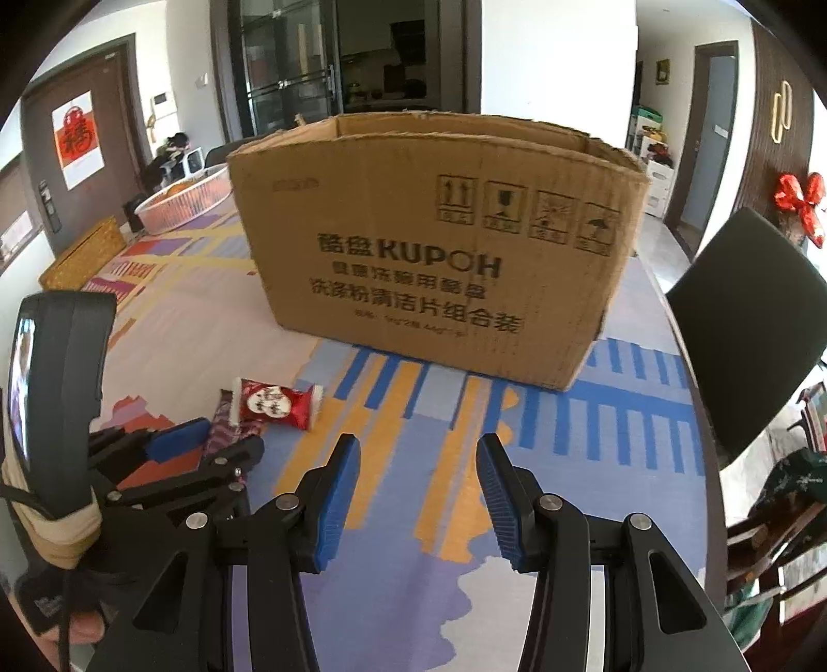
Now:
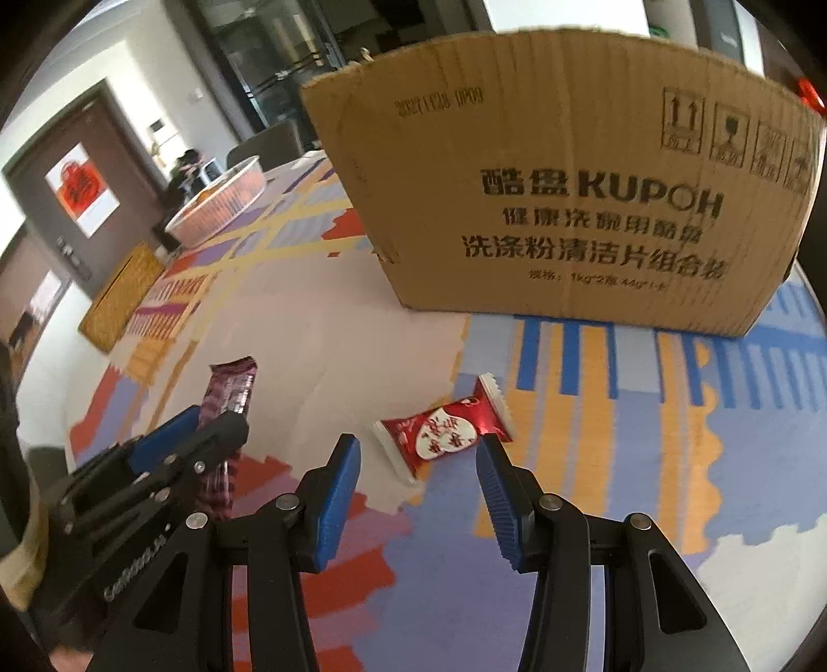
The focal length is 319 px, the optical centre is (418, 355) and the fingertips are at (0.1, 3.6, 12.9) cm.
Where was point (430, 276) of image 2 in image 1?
[293, 304]
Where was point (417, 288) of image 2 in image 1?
[286, 312]
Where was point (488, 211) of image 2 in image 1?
[324, 262]
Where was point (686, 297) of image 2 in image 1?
[486, 345]
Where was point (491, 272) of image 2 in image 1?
[331, 307]
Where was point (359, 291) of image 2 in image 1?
[255, 307]
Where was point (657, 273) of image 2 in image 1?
[453, 322]
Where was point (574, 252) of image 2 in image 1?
[383, 299]
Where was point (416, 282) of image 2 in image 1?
[285, 307]
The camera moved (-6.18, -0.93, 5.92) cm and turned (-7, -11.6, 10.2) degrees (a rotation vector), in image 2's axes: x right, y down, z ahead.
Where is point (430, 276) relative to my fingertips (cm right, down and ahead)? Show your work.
Match in image 1: (293, 304)
Lens distortion: too large to triangulate
Depth by eye ≈ 17.3 cm
Right of the camera = (x − centre x) × depth ÷ focal length = (430 − 418) × 17.3 ÷ 319 = 0.7 cm
Down from the camera = (y − centre y) × depth ÷ focal length = (276 − 355) × 17.3 ÷ 319 = -4.3 cm
From the fingertips = (right, down, depth) − fingertips = (0.7, -4.3, 17.3) − (0.1, 3.6, 12.9) = (0.6, -7.9, 4.4) cm
Between the fingers? no
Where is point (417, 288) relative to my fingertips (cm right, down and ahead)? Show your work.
Match in image 1: (286, 312)
Lens distortion: too large to triangulate
Depth by eye ≈ 18.5 cm
Right of the camera = (x − centre x) × depth ÷ focal length = (417 − 418) × 18.5 ÷ 319 = -0.1 cm
Down from the camera = (y − centre y) × depth ÷ focal length = (288 − 355) × 18.5 ÷ 319 = -3.9 cm
From the fingertips = (right, down, depth) − fingertips = (-0.1, -3.9, 18.5) − (0.1, 3.6, 12.9) = (-0.2, -7.5, 5.6) cm
Between the fingers? no
